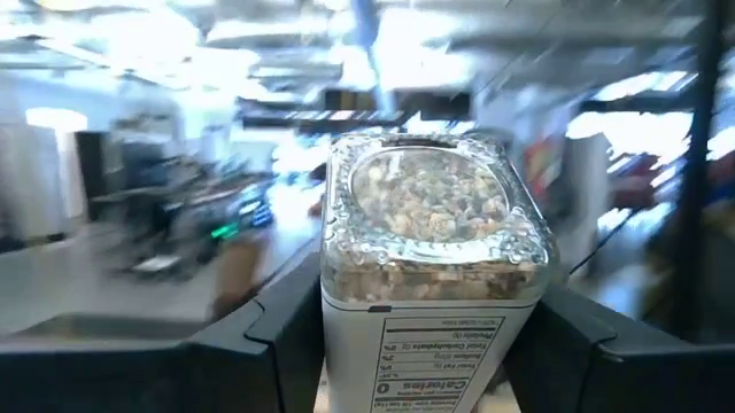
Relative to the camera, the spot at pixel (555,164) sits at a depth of 368.9 cm.
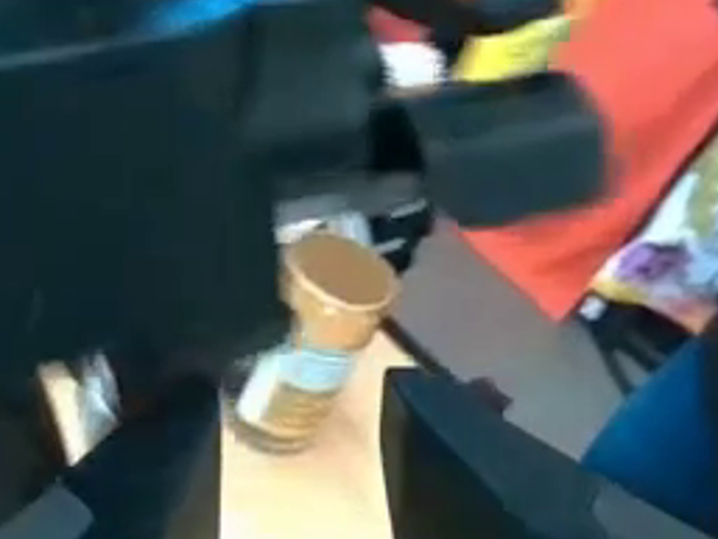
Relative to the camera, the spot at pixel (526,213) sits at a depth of 14.3 cm.
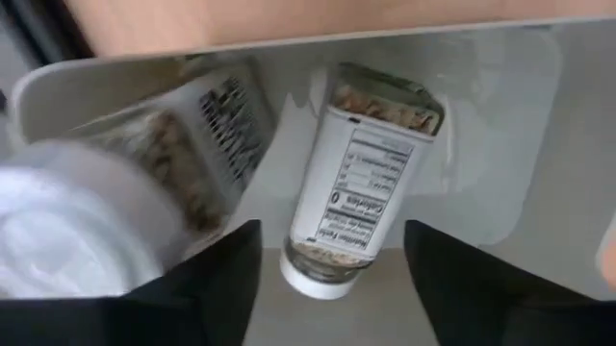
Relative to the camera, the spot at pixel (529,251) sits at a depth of 17.8 cm.
